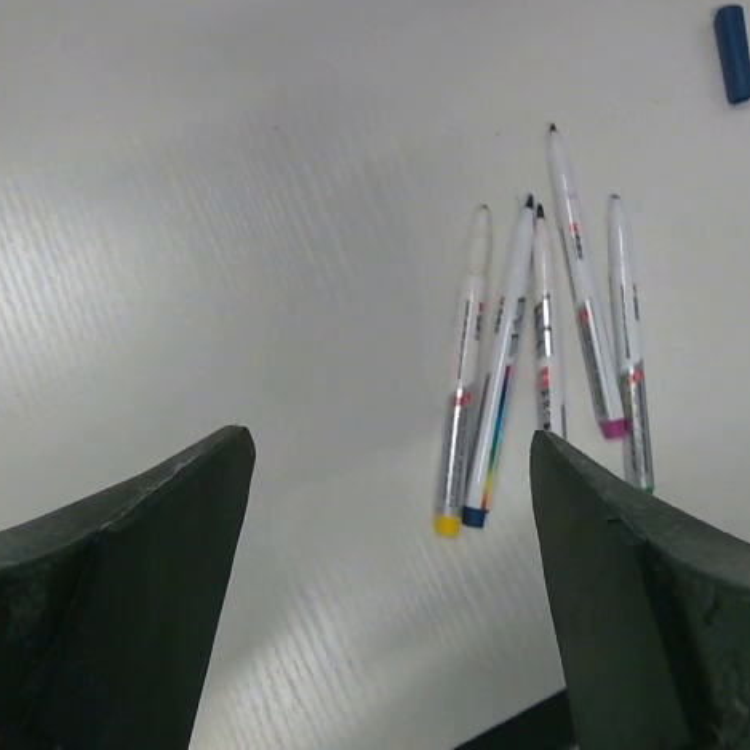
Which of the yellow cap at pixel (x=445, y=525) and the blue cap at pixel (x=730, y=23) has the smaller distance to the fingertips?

The yellow cap

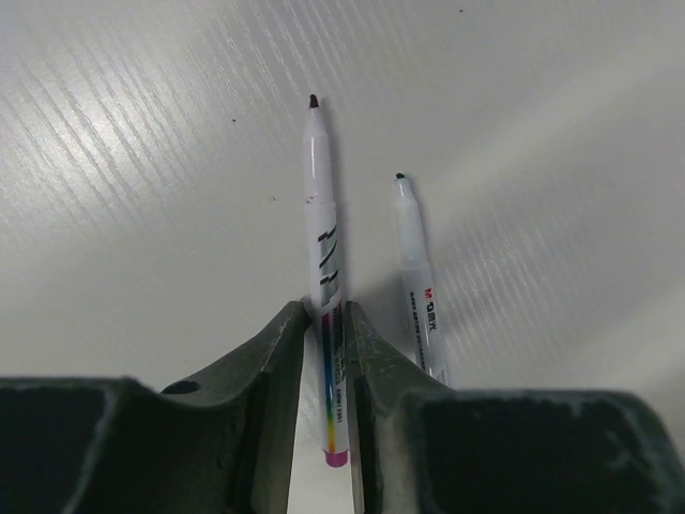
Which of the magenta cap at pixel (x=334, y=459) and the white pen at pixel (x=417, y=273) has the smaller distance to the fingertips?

The white pen

